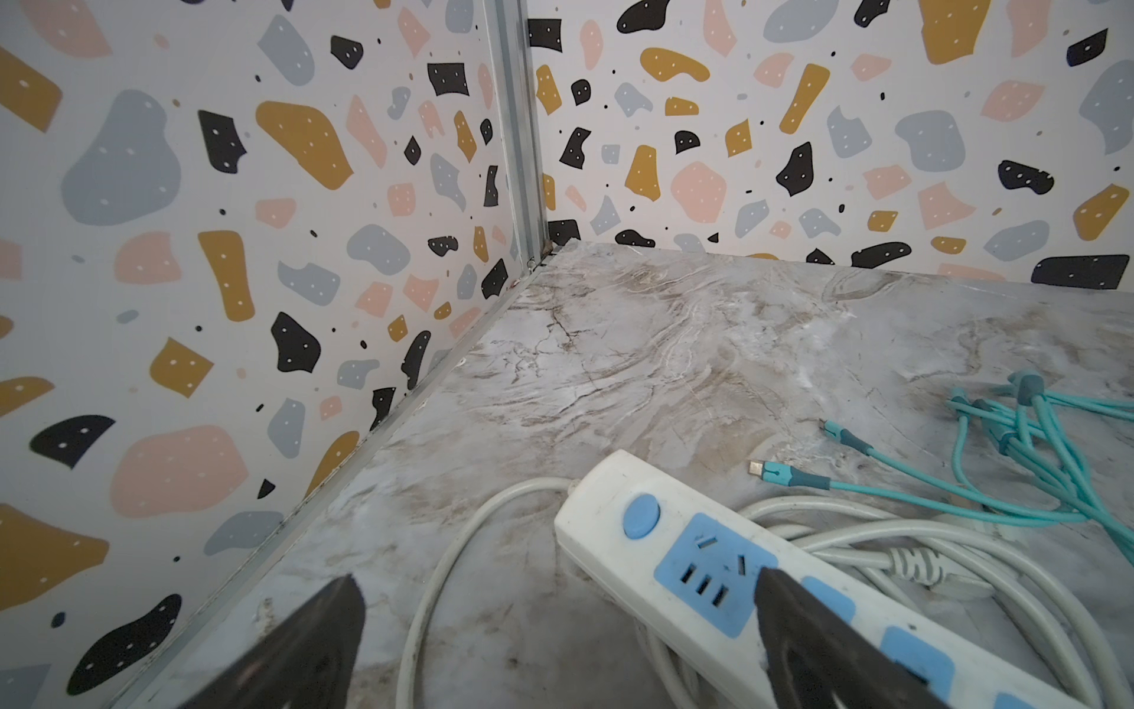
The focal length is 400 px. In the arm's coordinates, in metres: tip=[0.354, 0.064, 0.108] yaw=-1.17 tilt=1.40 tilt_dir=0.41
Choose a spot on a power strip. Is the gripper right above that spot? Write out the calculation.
Power strip: pixel (675, 555)
Going straight down, the gripper lands: below the image
Gap right in the image ≈ 0.041 m
Gap up in the image ≈ 0.038 m
Image right, in the arm's axes = (cos(yaw), sin(yaw)) = (cos(-1.17), sin(-1.17)) = (0.390, -0.921)
Image up, in the arm's axes = (-sin(yaw), cos(yaw)) = (0.921, 0.390)
Move = gap right × image right + gap up × image up = 0.041 × (0.390, -0.921) + 0.038 × (0.921, 0.390) = (0.051, -0.023) m
Target = tip + move = (0.354, 0.064) + (0.051, -0.023) = (0.405, 0.041) m
Distance to move = √(0.051² + (-0.023)²) = 0.056 m
Lined up (within 0.02 m)? 0.056 ≥ 0.02, so no
